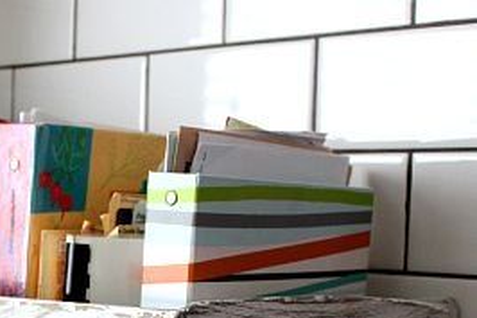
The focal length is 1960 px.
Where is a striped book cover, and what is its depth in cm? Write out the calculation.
Position in the image: (251, 239)
Edges: (144, 241), (370, 238)
Apparent size = √((370 − 144)² + (241 − 238)²) = 226 px
Physical size ≈ 17.1 cm
Distance = focal length × physical size ÷ apparent size = 1960 × 17.1 ÷ 226 = 148.3 cm
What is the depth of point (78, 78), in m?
1.981
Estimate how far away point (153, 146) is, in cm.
165.1
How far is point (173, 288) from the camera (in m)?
1.441
